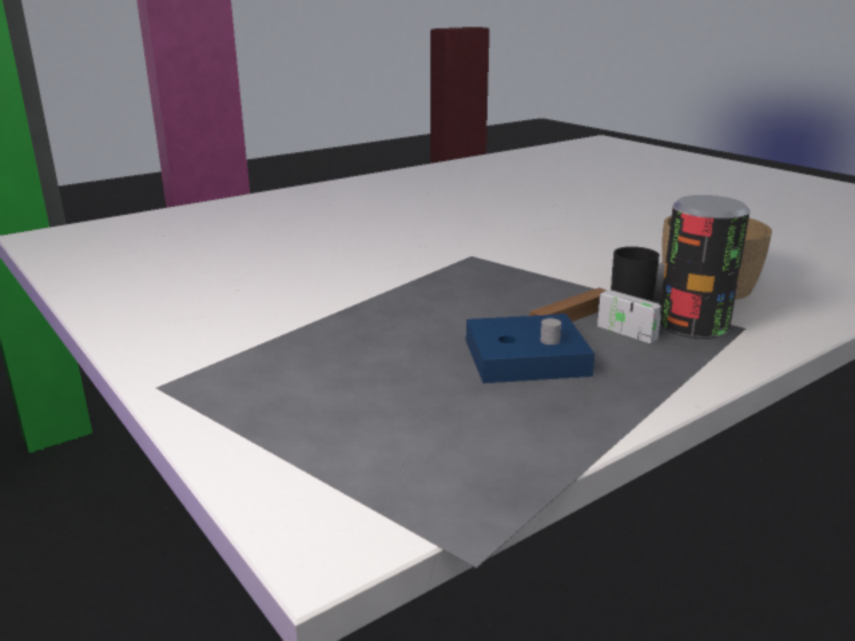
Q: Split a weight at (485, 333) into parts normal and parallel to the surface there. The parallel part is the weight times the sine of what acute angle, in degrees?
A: 0°
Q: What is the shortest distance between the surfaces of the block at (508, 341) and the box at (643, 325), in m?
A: 0.04m
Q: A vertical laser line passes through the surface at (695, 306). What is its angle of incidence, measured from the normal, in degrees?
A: 90°
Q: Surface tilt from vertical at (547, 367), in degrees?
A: 0°
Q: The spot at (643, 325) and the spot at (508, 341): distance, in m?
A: 0.13m
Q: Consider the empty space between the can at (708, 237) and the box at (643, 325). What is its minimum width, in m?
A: 0.02m
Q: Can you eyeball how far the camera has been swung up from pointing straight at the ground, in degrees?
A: 66°
